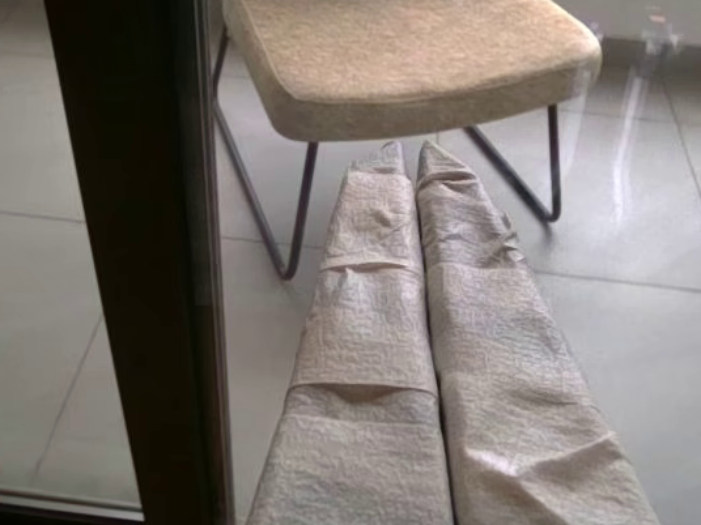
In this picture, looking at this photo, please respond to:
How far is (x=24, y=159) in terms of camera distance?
1834 millimetres

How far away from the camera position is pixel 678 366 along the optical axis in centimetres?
153.1

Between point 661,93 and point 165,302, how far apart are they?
1676mm

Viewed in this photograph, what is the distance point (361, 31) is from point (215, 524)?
0.906 meters

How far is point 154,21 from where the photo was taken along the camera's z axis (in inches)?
22.60

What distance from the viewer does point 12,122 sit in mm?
1921

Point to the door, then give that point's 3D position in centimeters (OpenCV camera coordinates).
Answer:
(128, 171), at (-17.4, -7.0, 66.9)

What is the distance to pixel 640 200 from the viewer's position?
1.841 m

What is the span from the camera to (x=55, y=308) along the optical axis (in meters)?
1.561

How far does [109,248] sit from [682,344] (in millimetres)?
1177

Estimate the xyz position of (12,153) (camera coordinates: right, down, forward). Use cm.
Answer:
(-73.4, -23.5, 184.4)

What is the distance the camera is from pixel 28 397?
1428mm

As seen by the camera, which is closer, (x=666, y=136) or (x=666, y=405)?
(x=666, y=405)

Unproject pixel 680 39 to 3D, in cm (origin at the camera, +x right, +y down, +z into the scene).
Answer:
(84.9, -56.9, 217.7)

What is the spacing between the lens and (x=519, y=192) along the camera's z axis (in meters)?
1.842

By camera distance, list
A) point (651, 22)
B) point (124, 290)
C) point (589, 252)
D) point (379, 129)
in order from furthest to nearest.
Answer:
point (651, 22) → point (589, 252) → point (379, 129) → point (124, 290)

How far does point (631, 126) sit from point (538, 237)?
46.5cm

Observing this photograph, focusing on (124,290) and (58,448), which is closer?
(124,290)
